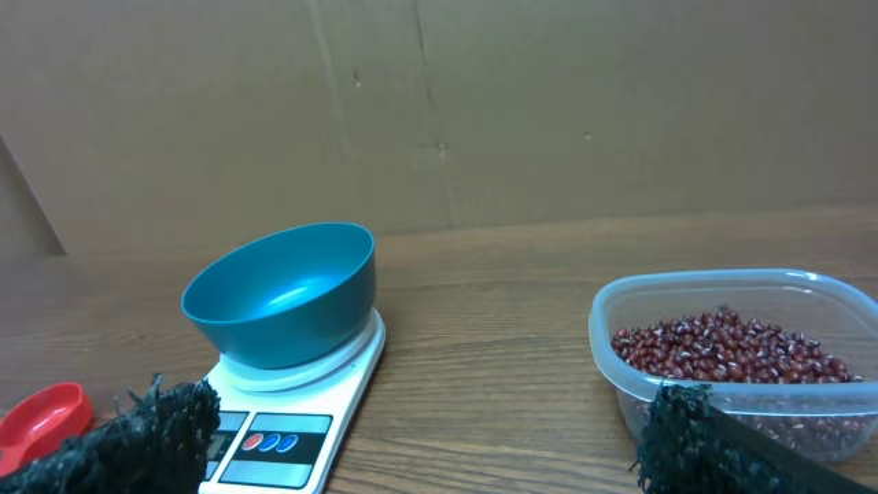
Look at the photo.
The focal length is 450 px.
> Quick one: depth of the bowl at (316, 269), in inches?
18.5 inches
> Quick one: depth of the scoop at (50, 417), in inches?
15.8 inches
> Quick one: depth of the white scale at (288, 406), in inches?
13.7 inches
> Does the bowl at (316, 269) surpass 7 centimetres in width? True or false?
true
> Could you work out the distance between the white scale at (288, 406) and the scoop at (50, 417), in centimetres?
24.2 centimetres
